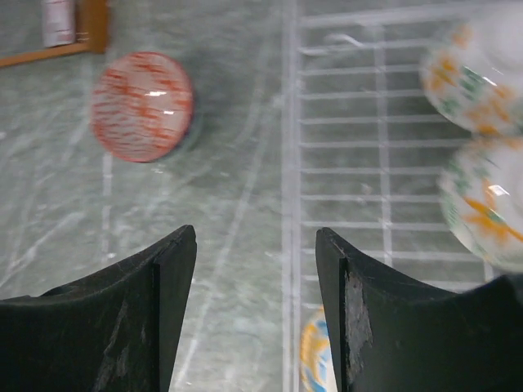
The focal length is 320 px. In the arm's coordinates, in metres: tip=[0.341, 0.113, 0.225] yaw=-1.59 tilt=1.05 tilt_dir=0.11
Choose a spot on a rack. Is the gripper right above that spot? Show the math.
Rack: pixel (93, 37)
Going straight down, the gripper lands at: (306, 237)
Offset right in the image ≈ -0.276 m
Offset up in the image ≈ 0.262 m
Image right, in the arm's axes = (cos(yaw), sin(yaw)) = (cos(-1.59), sin(-1.59)) = (-0.019, -1.000)
Image up, in the arm's axes = (-sin(yaw), cos(yaw)) = (1.000, -0.019)
Move = offset right * image right + offset up * image up = -0.276 * (-0.019, -1.000) + 0.262 * (1.000, -0.019) = (0.267, 0.271) m
Target = tip + move = (0.341, 0.113) + (0.267, 0.271) = (0.608, 0.384) m
Length of the move = sqrt(0.267^2 + 0.271^2) = 0.380 m
Lined up (within 0.02 m)? 0.380 >= 0.02, so no
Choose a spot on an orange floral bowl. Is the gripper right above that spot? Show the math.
Orange floral bowl: pixel (482, 179)
Going straight down, the gripper lands at: (306, 237)
Offset right in the image ≈ 0.152 m
Offset up in the image ≈ 0.046 m
Image right, in the arm's axes = (cos(yaw), sin(yaw)) = (cos(-1.59), sin(-1.59)) = (-0.019, -1.000)
Image up, in the arm's axes = (-sin(yaw), cos(yaw)) = (1.000, -0.019)
Move = offset right * image right + offset up * image up = 0.152 * (-0.019, -1.000) + 0.046 * (1.000, -0.019) = (0.043, -0.153) m
Target = tip + move = (0.341, 0.113) + (0.043, -0.153) = (0.384, -0.040) m
Length of the move = sqrt(0.043^2 + (-0.153)^2) = 0.159 m
Lined up (within 0.02 m)? 0.159 >= 0.02, so no
